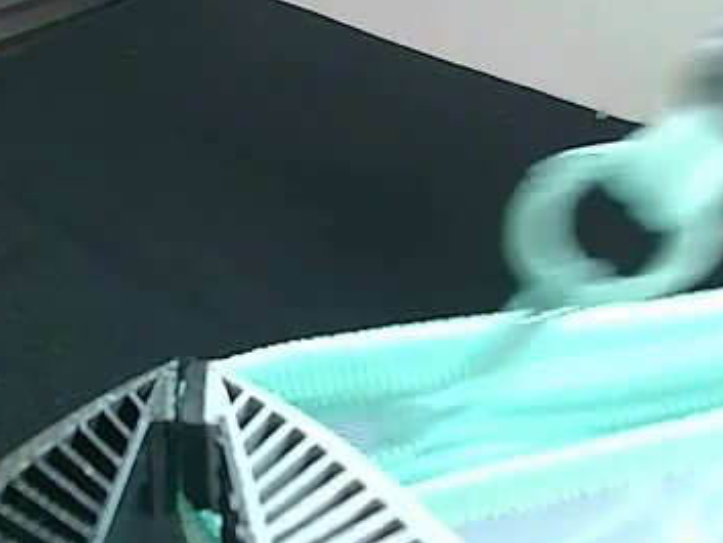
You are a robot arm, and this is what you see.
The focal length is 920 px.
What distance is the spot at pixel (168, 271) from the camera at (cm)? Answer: 46.7 centimeters
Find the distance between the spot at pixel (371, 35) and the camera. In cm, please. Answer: 70.7 centimeters
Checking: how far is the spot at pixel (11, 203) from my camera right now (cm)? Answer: 48.8 centimeters
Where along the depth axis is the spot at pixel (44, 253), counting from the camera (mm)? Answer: 463 millimeters
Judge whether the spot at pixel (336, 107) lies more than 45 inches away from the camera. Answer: no
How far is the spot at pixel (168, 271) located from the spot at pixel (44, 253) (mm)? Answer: 65 millimeters
